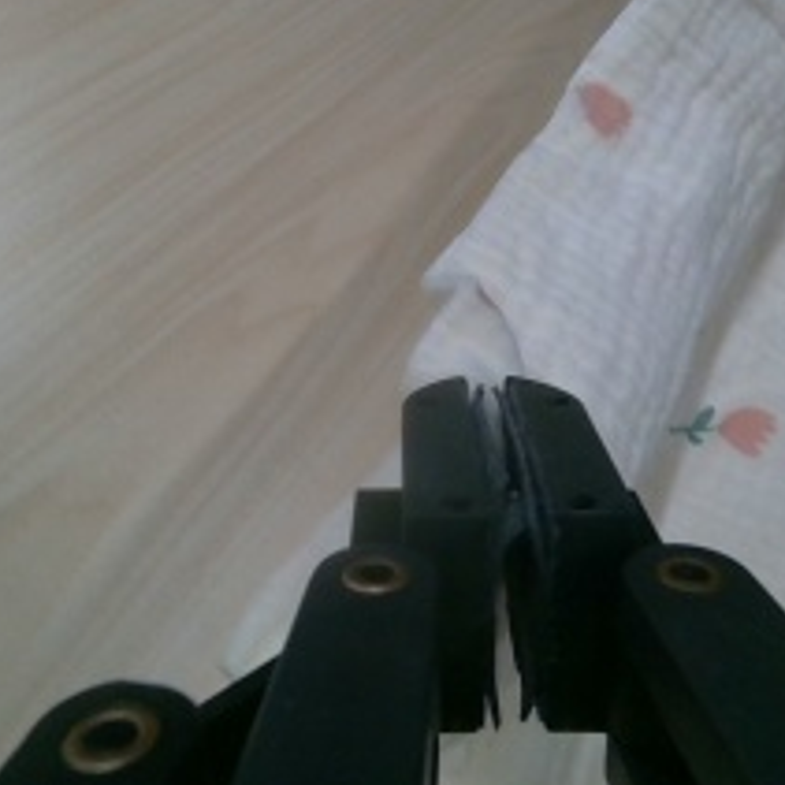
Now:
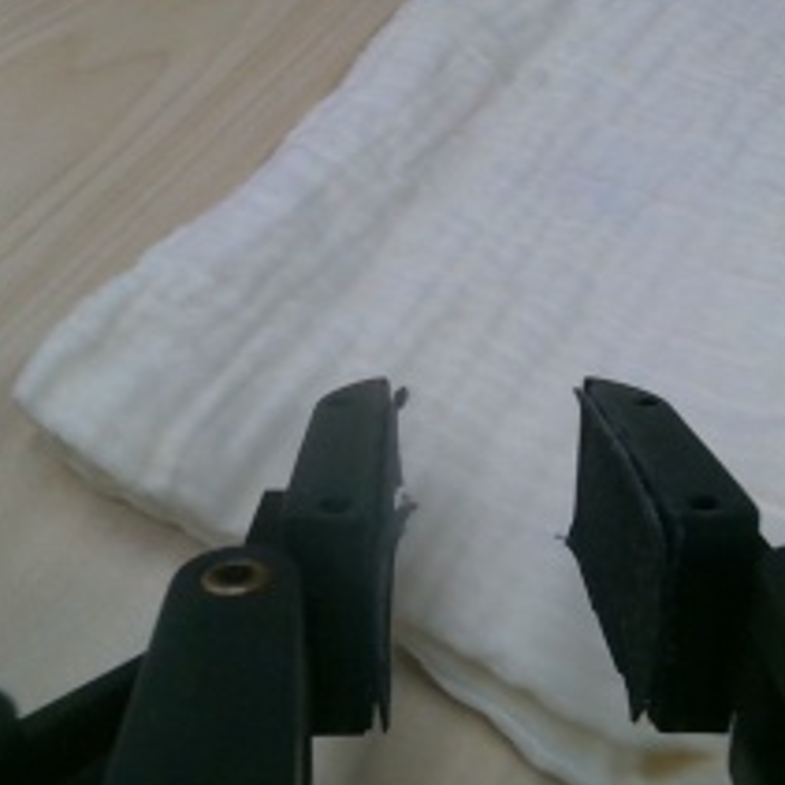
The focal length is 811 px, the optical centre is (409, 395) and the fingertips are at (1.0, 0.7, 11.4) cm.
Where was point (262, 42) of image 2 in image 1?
[396, 290]
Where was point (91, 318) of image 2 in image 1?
[279, 588]
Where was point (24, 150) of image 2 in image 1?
[205, 410]
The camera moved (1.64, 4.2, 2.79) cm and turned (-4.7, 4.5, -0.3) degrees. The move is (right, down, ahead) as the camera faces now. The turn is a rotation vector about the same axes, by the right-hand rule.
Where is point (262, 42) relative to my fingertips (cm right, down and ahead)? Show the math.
Match in image 1: (396, 290)
Lens distortion: small
With the camera's turn undone = (396, 290) rotated by (4.7, -4.5, 0.3) degrees = (332, 221)
Shift in y = 221 - 42 = 179 px
Pixels from centre = 221 - 395 = -174 px
Depth = (focal length * move down - pixels from centre * move ahead) / shift = (811 * 4.2 - (-174) * 2.79) / 179 = (3406.2 - (-485.46)) / 179 = 3891.66 / 179 = 21.7 cm
Right of the camera = (x - centre x) * depth / focal length = (262 - 409) * 21.7 / 811 = -3.9 cm
Down from the camera = (y - centre y) * depth / focal length = (42 - 395) * 21.7 / 811 = -9.4 cm
From the fingertips = (right, down, depth) - fingertips = (-3.9, -9.4, 21.7) - (1.0, 0.7, 11.4) = (-4.9, -10.1, 10.3) cm
Between the fingers? no
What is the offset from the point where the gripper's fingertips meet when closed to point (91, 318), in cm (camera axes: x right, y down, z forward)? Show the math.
Match in image 1: (279, 588)
Lens distortion: small
With the camera's turn undone = (279, 588) rotated by (4.7, -4.5, 0.3) degrees = (214, 520)
Shift in y = 520 - 318 = 202 px
Pixels from centre = 520 - 395 = 125 px
Depth = (focal length * move down - pixels from centre * move ahead) / shift = (811 * 4.2 - 125 * 2.79) / 202 = (3406.2 - 348.75) / 202 = 3057.45 / 202 = 15.1 cm
Right of the camera = (x - centre x) * depth / focal length = (91 - 409) * 15.1 / 811 = -5.9 cm
Down from the camera = (y - centre y) * depth / focal length = (318 - 395) * 15.1 / 811 = -1.4 cm
From the fingertips = (right, down, depth) - fingertips = (-5.9, -1.4, 15.1) - (1.0, 0.7, 11.4) = (-6.9, -2.1, 3.7) cm
Between the fingers? no
